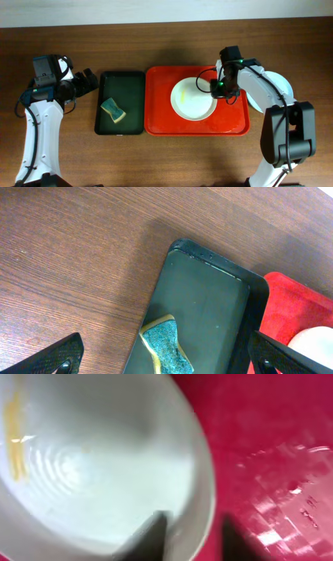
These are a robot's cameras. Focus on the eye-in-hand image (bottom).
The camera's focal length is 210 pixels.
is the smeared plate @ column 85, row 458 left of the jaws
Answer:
yes
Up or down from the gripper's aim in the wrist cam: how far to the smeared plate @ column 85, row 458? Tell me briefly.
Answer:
A correction of 1.3 centimetres up.
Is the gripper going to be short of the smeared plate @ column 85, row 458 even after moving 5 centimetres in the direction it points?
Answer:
no
